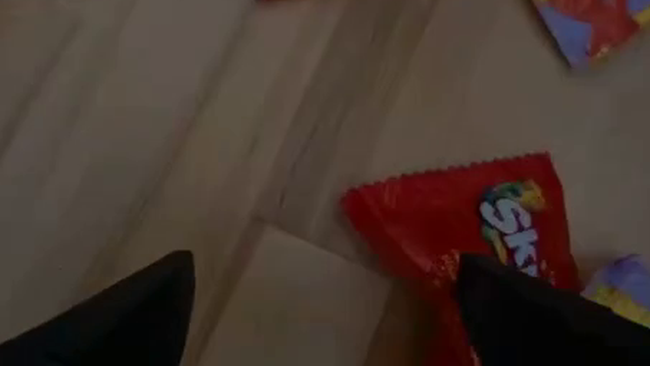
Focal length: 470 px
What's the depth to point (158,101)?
12.8 centimeters
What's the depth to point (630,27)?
15.8 centimeters
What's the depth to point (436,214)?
12.7 centimeters
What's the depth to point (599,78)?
16.0 centimeters
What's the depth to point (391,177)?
14.0 centimeters
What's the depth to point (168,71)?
12.9 centimeters
